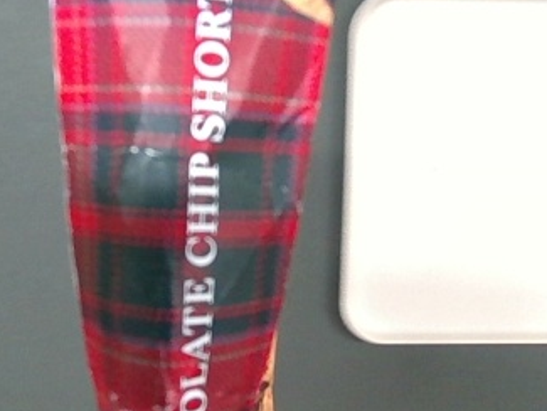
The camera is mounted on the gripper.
Q1. Tell me if the spot at (337, 31) is beyond 0.32 m from the camera.
A1. yes

Q2. Tell me if the red cookie box @ (192, 189) is beyond 0.1 m from the camera.
A2. no

Q3. Tell me if the spot at (21, 66) is beyond 0.3 m from the camera.
A3. yes

Q4. Tell me if the spot at (165, 21) is beyond 0.1 m from the camera.
A4. no

Q5. Tell me if the tray @ (537, 189) is beyond 0.23 m from the camera.
A5. yes

Q6. Tell me if the spot at (64, 366) is beyond 0.2 m from the camera.
A6. yes

